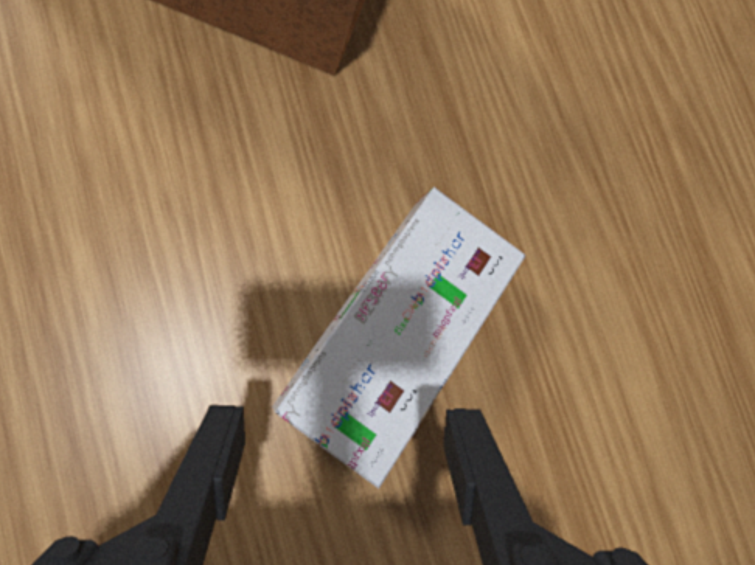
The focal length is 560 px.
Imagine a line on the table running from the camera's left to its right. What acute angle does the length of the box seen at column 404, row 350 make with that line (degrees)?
About 55°
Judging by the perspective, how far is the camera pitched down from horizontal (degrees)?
About 75°
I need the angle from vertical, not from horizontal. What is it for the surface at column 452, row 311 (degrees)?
About 90°
